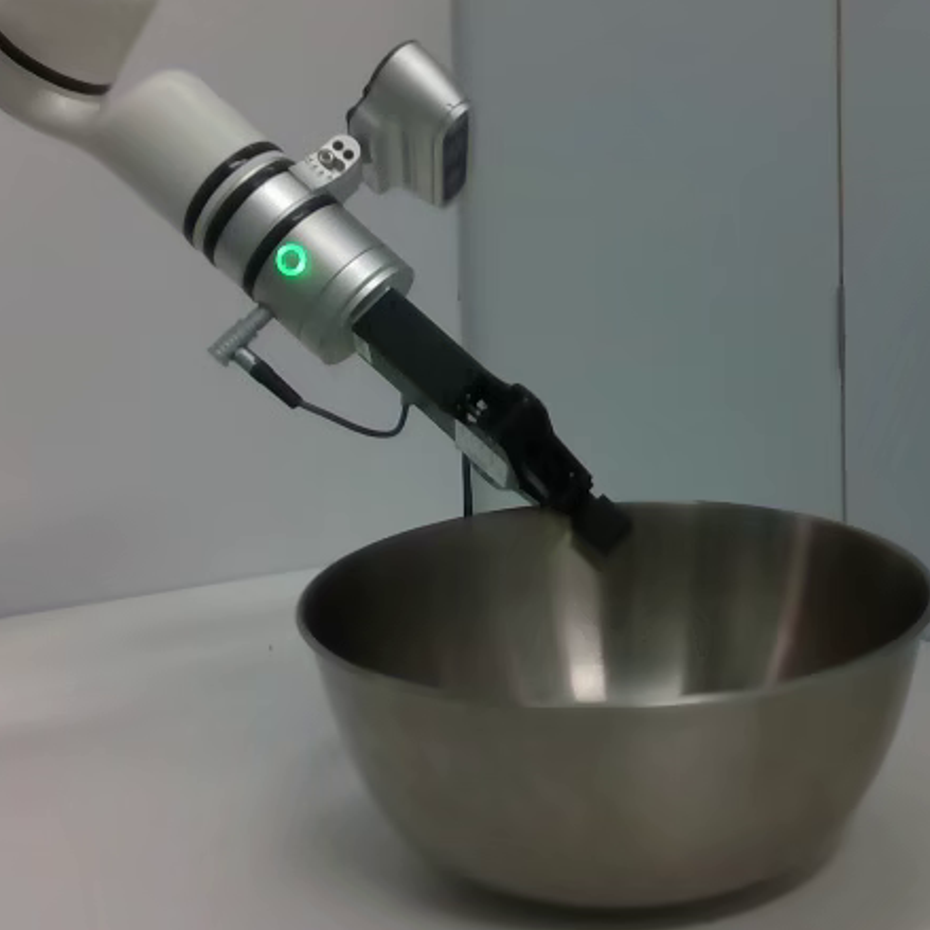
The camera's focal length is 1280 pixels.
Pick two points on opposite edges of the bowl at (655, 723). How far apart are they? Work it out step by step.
Physical size ≈ 17.5 cm
Edge pixels: (333, 706), (901, 706)
Size in pixels = 901 - 333 = 568 px
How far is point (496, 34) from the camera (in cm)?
94.6
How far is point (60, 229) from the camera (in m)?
0.820
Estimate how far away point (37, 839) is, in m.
0.470
